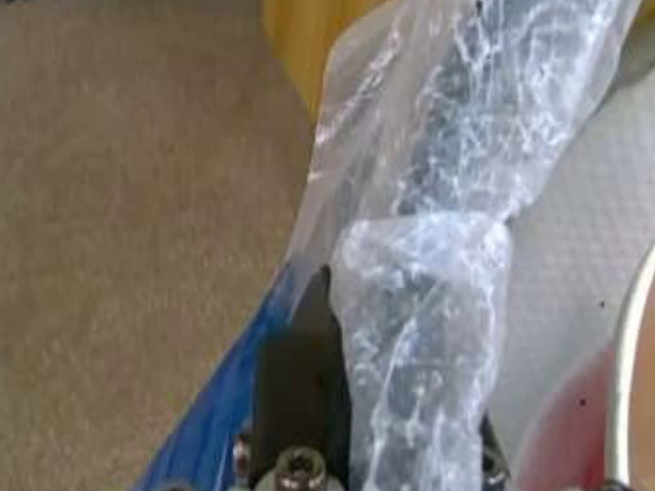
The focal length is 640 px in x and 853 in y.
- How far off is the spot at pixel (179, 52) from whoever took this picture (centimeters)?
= 79.4
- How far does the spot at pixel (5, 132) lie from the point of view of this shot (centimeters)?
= 66.0
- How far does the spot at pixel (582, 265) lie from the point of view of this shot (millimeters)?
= 155
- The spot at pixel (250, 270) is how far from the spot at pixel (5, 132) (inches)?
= 11.7
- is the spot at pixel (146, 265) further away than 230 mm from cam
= yes
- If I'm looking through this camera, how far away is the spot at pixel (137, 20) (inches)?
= 32.4
